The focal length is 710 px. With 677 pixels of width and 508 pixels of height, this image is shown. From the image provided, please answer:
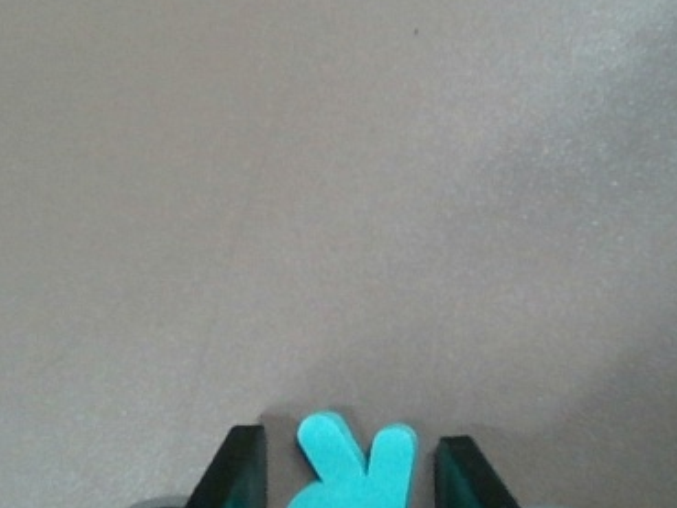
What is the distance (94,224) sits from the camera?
0.175m

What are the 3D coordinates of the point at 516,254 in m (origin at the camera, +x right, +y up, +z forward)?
(0.040, 0.000, 0.157)

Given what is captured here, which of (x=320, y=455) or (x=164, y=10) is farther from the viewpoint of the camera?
(x=164, y=10)

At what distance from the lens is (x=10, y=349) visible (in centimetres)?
17.4

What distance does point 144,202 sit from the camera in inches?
6.84

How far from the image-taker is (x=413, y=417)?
15.6 centimetres

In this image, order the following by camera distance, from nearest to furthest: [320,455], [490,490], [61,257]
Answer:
[490,490]
[320,455]
[61,257]

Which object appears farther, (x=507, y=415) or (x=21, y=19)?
(x=21, y=19)

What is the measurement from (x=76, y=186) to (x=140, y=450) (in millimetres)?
64

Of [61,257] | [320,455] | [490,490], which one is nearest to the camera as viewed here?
[490,490]

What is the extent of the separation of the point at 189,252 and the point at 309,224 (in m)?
0.029

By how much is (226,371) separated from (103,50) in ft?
0.282

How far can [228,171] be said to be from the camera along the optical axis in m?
0.171

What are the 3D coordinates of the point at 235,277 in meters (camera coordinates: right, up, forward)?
(-0.023, -0.005, 0.167)

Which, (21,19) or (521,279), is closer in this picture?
(521,279)

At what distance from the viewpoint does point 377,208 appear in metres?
0.164

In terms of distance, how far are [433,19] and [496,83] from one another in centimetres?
2.2

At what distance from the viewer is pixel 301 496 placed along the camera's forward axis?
152mm

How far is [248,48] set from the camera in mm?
174

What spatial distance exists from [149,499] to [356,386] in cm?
5.3

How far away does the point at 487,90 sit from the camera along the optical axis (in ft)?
0.534

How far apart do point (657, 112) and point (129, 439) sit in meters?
0.141

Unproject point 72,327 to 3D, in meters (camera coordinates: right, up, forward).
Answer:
(-0.062, -0.017, 0.173)
